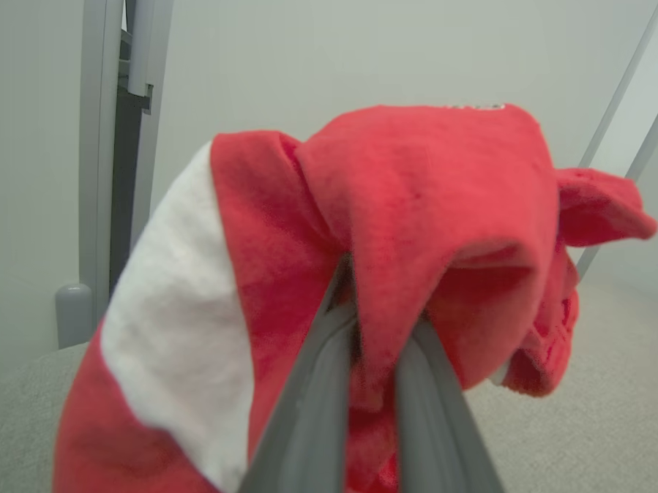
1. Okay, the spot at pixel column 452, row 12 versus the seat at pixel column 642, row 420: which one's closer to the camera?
The seat at pixel column 642, row 420
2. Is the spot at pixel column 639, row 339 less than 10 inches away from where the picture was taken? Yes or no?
No
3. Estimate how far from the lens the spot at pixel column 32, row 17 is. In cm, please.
Approximately 35 centimetres
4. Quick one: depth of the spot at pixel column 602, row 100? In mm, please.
Approximately 855 millimetres
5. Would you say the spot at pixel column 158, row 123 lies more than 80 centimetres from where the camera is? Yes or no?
No
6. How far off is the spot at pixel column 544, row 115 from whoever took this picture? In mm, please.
Approximately 764 millimetres
